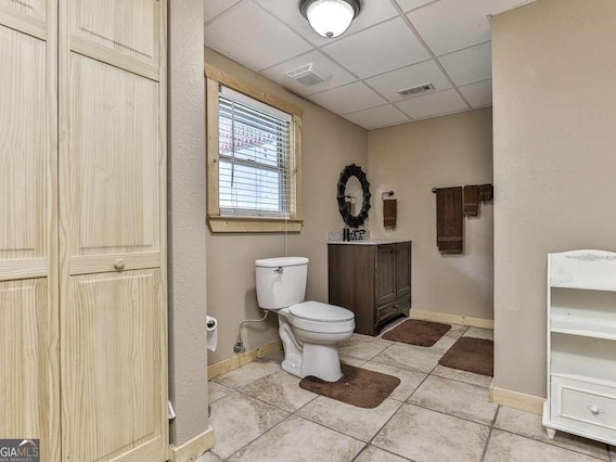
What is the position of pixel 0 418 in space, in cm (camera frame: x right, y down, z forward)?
(-98, 60, 112)

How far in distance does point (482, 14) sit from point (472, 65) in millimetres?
653

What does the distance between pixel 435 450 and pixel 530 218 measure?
1334mm

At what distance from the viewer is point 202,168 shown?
1.64m

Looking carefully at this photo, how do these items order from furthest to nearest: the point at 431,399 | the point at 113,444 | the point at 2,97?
the point at 431,399
the point at 113,444
the point at 2,97

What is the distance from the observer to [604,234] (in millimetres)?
1724

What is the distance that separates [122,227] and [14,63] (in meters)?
0.62

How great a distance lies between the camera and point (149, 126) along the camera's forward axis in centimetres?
145

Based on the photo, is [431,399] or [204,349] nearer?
[204,349]

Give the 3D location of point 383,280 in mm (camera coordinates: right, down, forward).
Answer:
(761, 496, 3413)

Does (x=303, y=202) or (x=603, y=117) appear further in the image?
(x=303, y=202)

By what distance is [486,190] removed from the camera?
3.48 meters

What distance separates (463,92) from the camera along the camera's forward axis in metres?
3.14

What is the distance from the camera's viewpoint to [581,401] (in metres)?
1.61

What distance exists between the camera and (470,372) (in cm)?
245

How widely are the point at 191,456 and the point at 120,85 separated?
1624 millimetres

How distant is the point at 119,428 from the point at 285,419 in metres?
0.85

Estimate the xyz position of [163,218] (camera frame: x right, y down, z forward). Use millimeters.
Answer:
(-628, -54, 1506)

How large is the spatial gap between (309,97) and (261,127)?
69 centimetres

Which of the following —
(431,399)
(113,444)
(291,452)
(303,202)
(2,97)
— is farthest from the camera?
(303,202)

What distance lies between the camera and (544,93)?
73.5 inches

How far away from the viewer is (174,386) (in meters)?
1.54

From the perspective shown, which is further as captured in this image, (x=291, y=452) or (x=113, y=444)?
(x=291, y=452)
